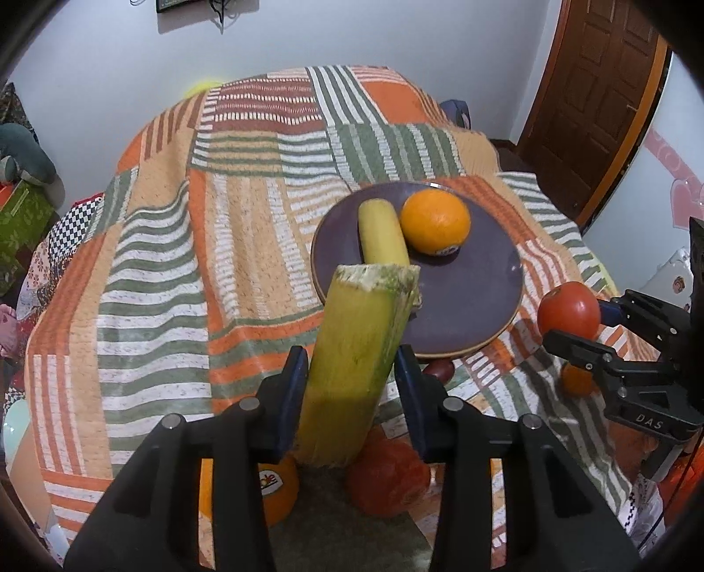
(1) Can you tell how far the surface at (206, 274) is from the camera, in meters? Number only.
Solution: 0.202
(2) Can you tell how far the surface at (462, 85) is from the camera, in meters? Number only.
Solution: 1.185
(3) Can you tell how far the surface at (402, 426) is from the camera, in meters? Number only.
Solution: 0.153
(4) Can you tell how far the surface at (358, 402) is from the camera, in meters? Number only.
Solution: 0.096
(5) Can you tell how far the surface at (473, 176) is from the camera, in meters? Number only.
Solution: 0.330
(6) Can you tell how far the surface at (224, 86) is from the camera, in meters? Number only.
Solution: 0.358
